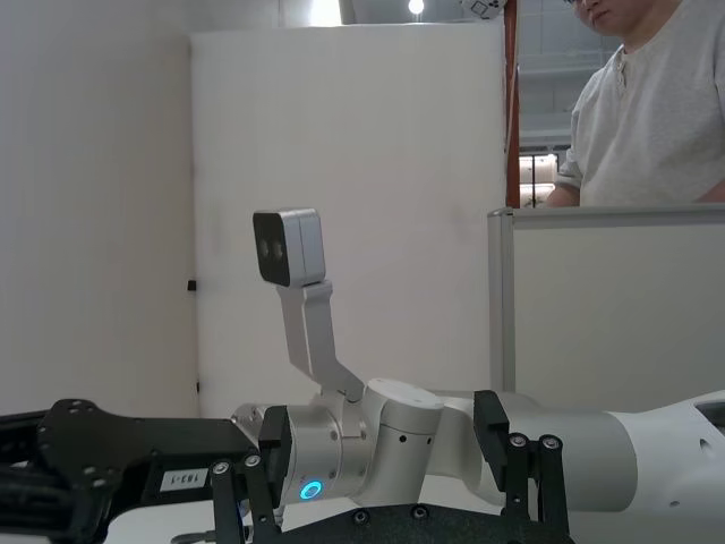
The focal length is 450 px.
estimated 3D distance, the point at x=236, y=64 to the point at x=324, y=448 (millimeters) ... 676
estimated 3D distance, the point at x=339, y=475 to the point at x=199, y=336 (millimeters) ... 579
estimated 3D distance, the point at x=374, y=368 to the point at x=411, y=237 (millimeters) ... 235
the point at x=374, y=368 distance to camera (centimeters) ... 77
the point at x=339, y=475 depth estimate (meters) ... 0.27
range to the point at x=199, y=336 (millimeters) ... 779
